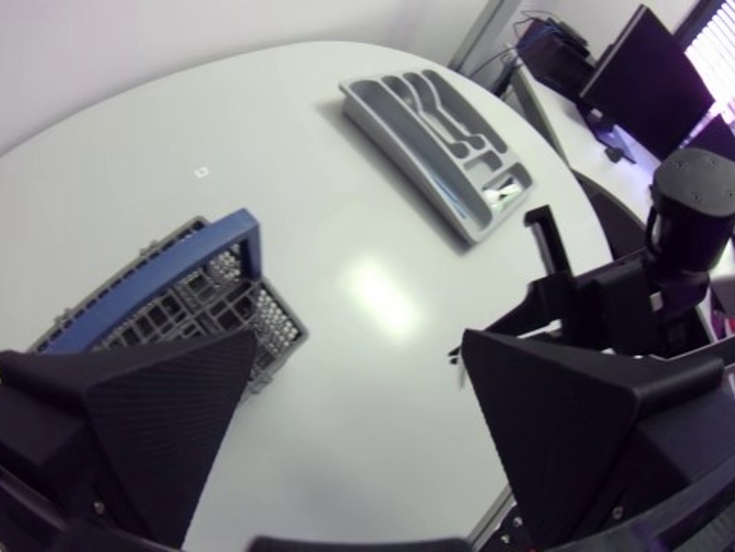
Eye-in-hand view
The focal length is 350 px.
[INFO] camera range to pixel 403,422: 39.0 centimeters.
[INFO] the basket seen at 175,307 camera depth: 24.6 centimeters.
[INFO] straight-line distance the basket seen at 175,307 to pixel 498,365: 24.5 centimeters.
[INFO] depth to pixel 496,72: 129.5 centimeters.
[INFO] range delta pixel 588,149 minus pixel 498,365: 87.1 centimeters.
